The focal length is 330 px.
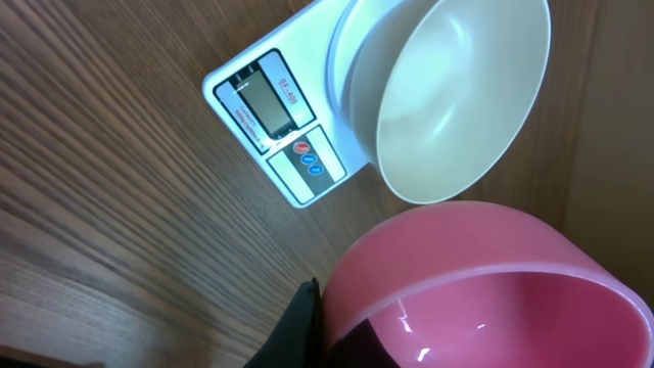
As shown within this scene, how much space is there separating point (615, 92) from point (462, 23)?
1.281 feet

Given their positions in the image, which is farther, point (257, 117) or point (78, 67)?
point (257, 117)

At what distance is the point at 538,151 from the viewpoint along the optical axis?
545 millimetres

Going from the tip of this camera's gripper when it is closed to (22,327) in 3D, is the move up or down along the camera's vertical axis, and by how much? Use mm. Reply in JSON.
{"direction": "down", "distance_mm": 81}

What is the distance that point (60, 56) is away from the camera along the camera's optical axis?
19.4cm

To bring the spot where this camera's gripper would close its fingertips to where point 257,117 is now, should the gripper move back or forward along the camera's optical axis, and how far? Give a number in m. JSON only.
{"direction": "forward", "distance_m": 0.159}

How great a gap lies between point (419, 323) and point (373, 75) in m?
0.151

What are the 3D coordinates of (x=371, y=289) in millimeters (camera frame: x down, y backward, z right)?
(23, -71, 9)

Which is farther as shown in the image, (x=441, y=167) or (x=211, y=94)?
(x=441, y=167)

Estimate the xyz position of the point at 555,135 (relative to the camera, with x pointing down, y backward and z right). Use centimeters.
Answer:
(-8.2, -54.9, 38.0)

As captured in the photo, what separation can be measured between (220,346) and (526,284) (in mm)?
382

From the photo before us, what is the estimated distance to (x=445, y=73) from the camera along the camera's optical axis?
29.6 cm

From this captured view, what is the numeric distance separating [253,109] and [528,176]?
521 millimetres

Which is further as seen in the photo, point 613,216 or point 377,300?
point 613,216

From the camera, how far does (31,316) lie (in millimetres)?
263

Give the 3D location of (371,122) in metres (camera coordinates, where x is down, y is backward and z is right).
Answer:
(-0.039, -0.210, 0.027)

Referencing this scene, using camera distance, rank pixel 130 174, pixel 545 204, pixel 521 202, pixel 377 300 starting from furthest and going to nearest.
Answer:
pixel 545 204, pixel 521 202, pixel 130 174, pixel 377 300

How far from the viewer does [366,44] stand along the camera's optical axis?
0.235m

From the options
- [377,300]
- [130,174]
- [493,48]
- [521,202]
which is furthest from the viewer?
[521,202]

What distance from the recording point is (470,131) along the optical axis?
1.001ft

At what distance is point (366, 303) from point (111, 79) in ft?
0.736

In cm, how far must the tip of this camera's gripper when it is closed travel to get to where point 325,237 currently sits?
29.4

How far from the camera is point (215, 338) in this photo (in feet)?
1.256

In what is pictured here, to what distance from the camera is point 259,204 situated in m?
0.318

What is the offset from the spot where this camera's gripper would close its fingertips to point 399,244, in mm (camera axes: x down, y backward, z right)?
(-19, 17, 18)

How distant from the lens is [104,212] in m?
0.250

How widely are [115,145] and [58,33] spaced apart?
0.074m
